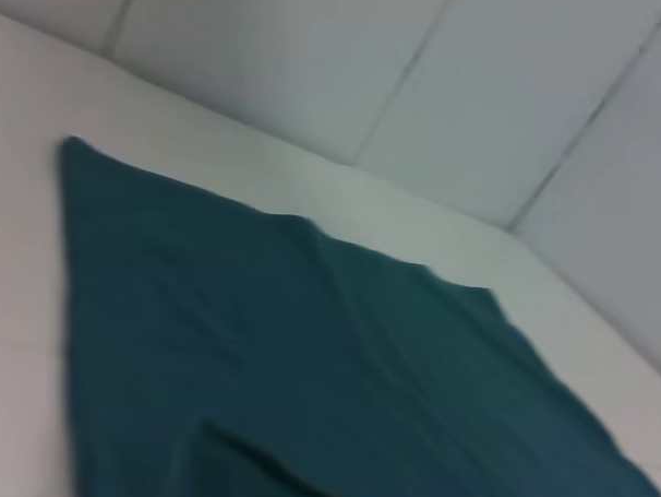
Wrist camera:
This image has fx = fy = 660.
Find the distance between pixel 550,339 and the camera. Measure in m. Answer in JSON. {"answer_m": 0.830}
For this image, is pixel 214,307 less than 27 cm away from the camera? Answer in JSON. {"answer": false}
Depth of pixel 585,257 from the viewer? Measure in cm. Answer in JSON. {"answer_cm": 112.7}
